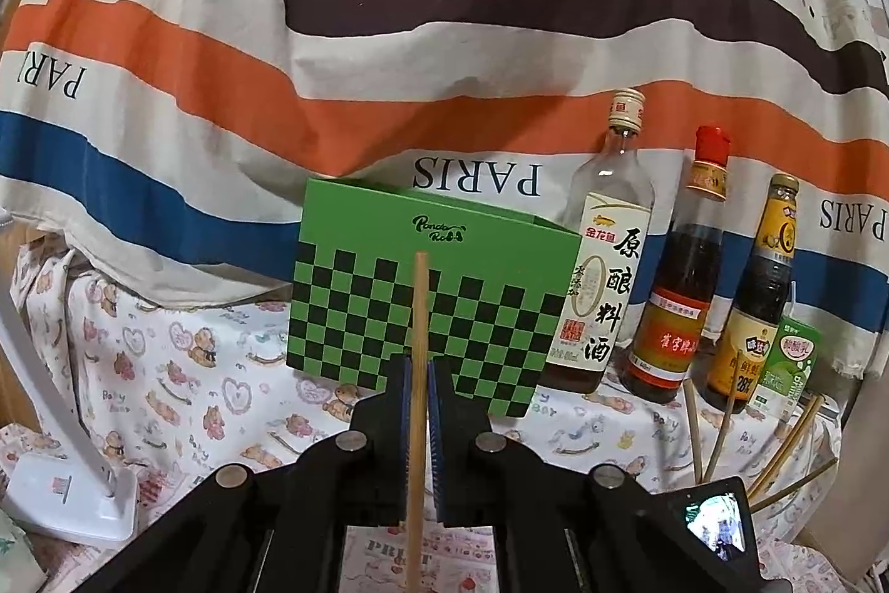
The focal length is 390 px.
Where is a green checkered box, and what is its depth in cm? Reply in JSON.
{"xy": [501, 267], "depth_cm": 22.8}
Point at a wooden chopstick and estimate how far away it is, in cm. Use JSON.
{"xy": [414, 539], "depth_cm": 10.0}
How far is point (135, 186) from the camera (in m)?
0.268
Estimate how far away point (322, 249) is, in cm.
23.7
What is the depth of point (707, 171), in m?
0.259
